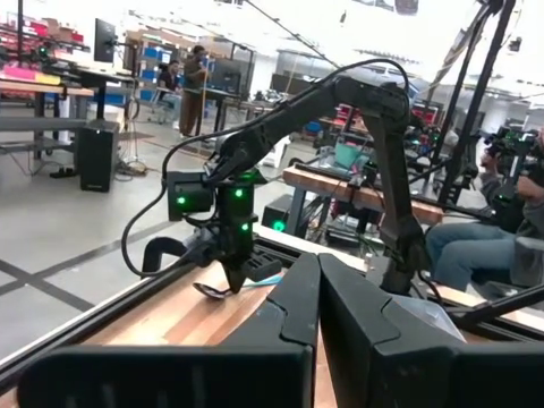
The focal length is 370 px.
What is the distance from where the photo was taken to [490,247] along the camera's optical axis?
5.207ft

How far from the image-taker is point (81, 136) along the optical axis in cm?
346.4

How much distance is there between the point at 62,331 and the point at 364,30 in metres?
5.33

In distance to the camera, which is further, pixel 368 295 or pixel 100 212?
pixel 100 212

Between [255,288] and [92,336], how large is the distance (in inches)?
11.23

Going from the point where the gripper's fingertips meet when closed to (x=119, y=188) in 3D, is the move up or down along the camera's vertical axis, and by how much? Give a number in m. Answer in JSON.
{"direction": "up", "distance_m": 0.173}

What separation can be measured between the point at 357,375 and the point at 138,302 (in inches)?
21.90

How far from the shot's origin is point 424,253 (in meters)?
0.68

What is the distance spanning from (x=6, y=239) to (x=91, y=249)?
0.51 meters

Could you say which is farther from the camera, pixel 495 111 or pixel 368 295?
pixel 495 111

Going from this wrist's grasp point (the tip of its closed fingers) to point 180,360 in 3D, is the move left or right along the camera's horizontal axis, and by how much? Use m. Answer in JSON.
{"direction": "left", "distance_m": 0.023}

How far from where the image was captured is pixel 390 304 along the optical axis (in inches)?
2.79

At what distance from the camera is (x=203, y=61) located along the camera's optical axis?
5273mm

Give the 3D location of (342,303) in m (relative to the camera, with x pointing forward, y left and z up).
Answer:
(0.074, -0.015, -0.020)

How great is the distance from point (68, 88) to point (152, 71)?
215.5 cm

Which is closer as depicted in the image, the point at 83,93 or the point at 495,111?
the point at 83,93

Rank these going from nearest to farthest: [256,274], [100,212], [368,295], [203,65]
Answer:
[368,295] → [256,274] → [100,212] → [203,65]

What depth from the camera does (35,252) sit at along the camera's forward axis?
233.1cm

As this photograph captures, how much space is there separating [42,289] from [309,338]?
2320 millimetres

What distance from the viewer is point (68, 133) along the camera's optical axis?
398.3 cm

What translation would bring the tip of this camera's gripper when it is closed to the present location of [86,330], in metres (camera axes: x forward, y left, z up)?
(0.368, 0.252, -0.143)

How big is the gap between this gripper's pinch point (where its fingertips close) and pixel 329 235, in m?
2.70

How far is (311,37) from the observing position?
5.13 meters

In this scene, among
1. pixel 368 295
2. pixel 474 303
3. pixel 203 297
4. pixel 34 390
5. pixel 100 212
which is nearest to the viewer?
pixel 34 390

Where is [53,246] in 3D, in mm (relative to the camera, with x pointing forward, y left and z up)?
(2435, 1423, -279)

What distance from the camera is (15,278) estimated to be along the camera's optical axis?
6.675 ft

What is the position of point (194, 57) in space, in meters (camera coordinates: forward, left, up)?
(5.218, 1.088, 2.069)
